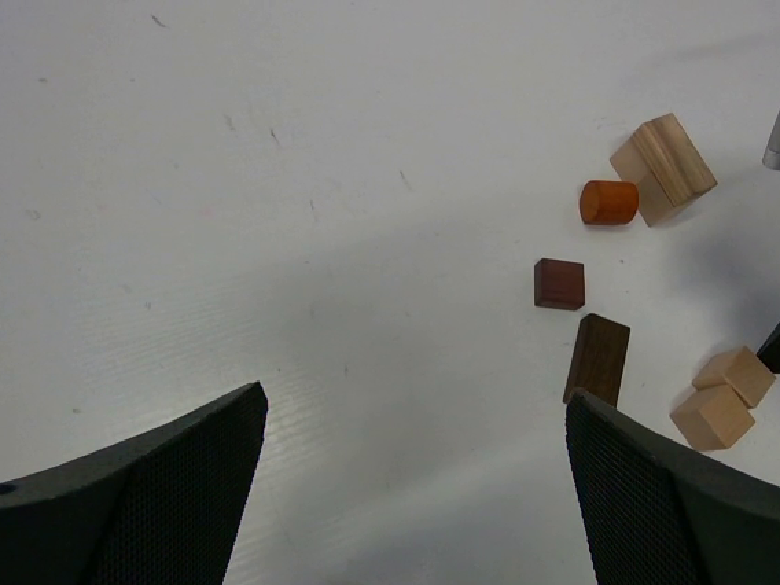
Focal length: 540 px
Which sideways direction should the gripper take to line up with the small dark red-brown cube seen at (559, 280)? right
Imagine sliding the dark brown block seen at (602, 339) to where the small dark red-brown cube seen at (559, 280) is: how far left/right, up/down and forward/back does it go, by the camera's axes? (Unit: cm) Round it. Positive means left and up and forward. 3, 4, 1
